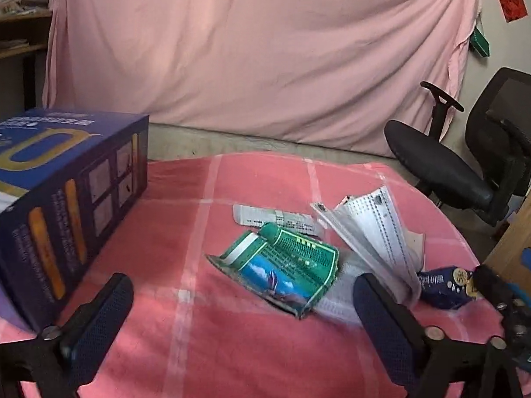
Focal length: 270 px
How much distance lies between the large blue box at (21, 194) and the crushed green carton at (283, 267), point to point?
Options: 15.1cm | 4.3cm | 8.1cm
15.1cm
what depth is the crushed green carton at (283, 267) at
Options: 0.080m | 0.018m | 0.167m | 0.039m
0.167m
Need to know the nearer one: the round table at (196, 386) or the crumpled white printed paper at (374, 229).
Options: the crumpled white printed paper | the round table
the round table
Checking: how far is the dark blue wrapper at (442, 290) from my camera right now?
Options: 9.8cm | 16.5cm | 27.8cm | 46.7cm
16.5cm
